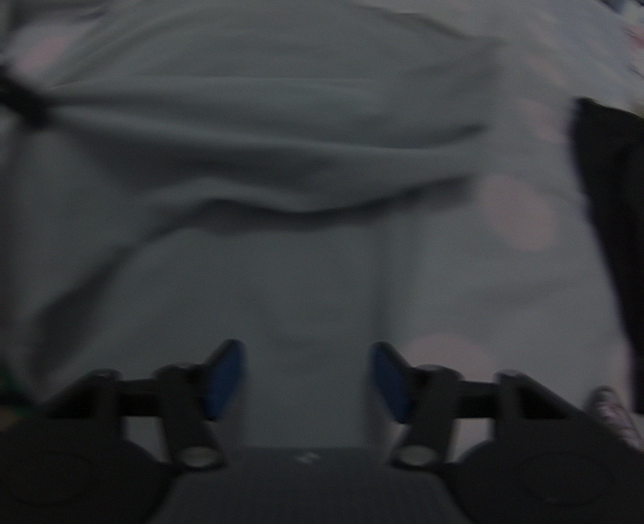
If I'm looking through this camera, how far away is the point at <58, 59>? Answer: 25.3 cm
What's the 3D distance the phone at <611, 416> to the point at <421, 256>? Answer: 18.4 cm
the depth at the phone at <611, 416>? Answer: 17.9 cm
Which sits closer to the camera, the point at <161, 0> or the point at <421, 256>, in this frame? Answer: The point at <421, 256>
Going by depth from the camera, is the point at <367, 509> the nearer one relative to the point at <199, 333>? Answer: Yes
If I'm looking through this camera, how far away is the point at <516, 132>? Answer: 28.5 cm
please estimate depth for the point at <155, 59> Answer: 24.8 cm
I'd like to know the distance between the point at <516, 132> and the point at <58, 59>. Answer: 44.6 cm
